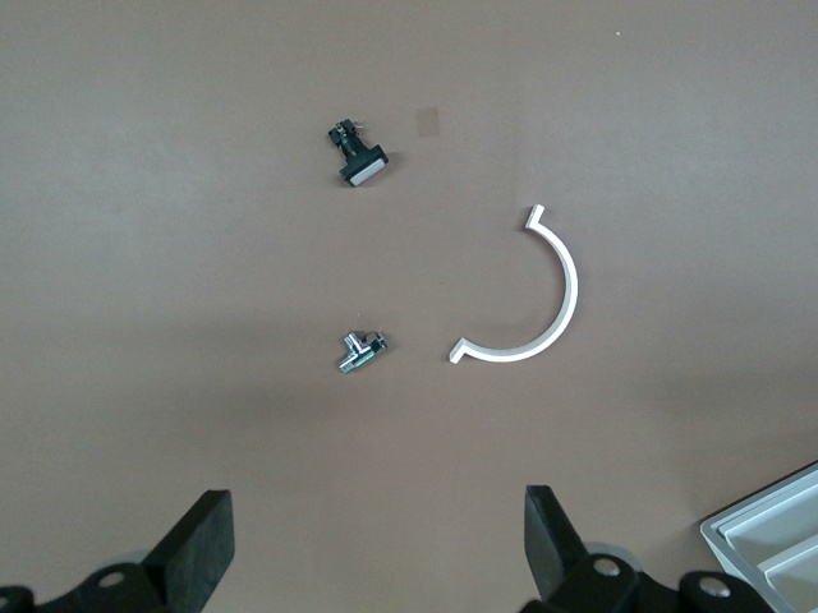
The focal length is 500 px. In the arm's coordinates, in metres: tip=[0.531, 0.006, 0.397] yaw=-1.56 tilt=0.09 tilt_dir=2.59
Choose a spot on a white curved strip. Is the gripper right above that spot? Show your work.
White curved strip: at (543, 341)
Spot straight below the gripper: (422, 307)
Error right in the image: about 0.135 m
Error up in the image: about -0.038 m
Image right, in the arm's axes = (cos(yaw), sin(yaw)) = (cos(-1.56), sin(-1.56)) = (0.011, -1.000)
Image up, in the arm's axes = (-sin(yaw), cos(yaw)) = (1.000, 0.011)
Move = error right * image right + error up * image up = 0.135 * (0.011, -1.000) + (-0.038) * (1.000, 0.011) = (-0.037, -0.135) m
Target = tip + move = (0.531, 0.006) + (-0.037, -0.135) = (0.494, -0.129) m
Length of the move = sqrt((-0.037)^2 + (-0.135)^2) = 0.140 m
Lined up (within 0.02 m)? 0.140 >= 0.02, so no
